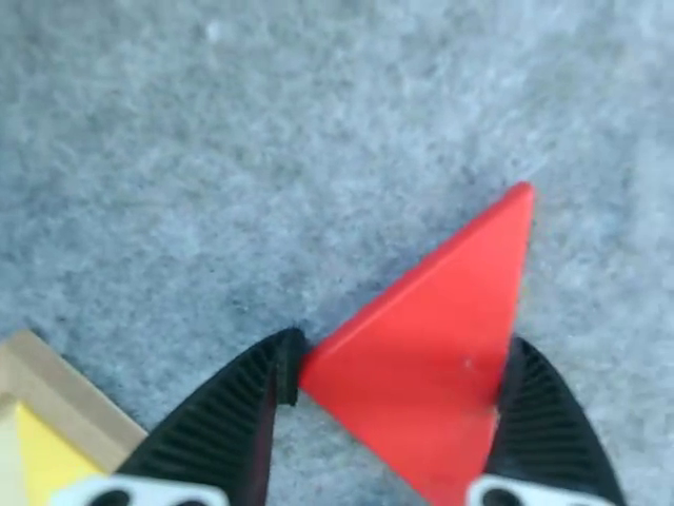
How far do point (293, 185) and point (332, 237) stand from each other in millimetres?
15

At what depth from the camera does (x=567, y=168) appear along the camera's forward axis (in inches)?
3.90

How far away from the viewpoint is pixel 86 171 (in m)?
0.103

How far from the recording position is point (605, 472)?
0.078 meters

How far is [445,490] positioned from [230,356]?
6.4 cm

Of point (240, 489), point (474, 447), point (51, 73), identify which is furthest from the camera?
point (474, 447)

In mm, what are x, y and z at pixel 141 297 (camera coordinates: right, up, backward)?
(-50, -11, -114)

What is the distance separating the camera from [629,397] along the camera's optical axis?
0.120 metres

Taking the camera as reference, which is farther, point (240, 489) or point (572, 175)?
point (572, 175)

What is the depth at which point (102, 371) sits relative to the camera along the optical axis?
0.123 meters

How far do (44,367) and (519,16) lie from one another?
13.0 cm

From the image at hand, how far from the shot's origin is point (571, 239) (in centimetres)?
10.5

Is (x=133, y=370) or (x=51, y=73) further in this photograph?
(x=133, y=370)

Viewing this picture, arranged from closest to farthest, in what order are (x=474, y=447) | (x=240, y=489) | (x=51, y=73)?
(x=240, y=489) → (x=51, y=73) → (x=474, y=447)

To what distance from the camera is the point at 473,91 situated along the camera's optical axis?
9.4cm

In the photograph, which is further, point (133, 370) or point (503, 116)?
point (133, 370)

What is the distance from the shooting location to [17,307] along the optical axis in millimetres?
116

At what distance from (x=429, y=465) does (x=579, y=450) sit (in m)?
0.045

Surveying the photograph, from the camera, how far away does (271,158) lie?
10.0 centimetres

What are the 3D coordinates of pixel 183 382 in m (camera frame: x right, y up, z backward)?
(-0.043, -0.033, -0.123)

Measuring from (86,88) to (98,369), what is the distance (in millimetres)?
69

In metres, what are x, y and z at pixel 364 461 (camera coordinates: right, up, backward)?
(0.004, -0.057, -0.131)

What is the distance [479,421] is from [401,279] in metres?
0.039
